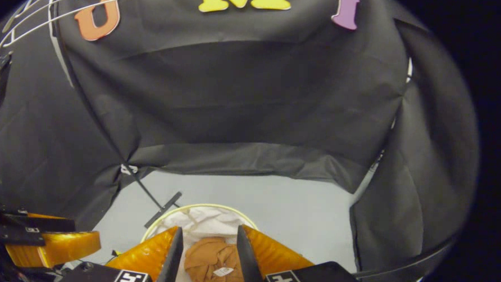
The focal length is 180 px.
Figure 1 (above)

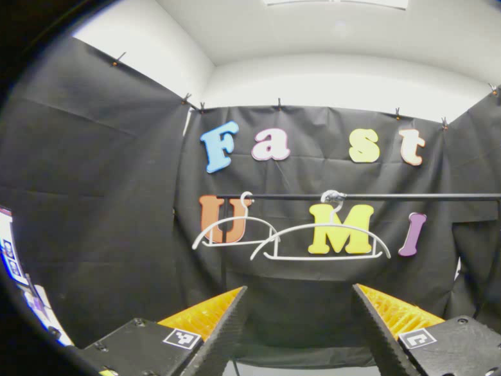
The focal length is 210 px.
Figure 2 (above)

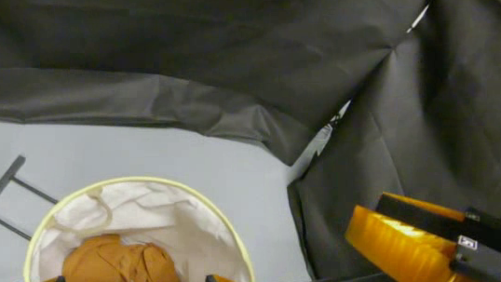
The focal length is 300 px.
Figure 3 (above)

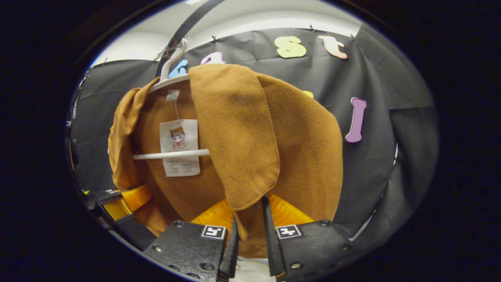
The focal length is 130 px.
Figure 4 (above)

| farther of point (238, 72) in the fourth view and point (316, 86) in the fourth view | point (316, 86) in the fourth view |
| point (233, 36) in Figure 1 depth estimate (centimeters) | 57.1 |
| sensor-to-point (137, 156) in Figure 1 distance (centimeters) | 98.5 |
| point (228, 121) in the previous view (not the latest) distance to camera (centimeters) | 111.4 |
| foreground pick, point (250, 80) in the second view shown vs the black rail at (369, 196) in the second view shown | black rail at (369, 196) in the second view shown |
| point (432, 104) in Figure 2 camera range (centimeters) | 116.4 |
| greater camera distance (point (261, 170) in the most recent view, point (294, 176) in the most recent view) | point (294, 176) in the most recent view |
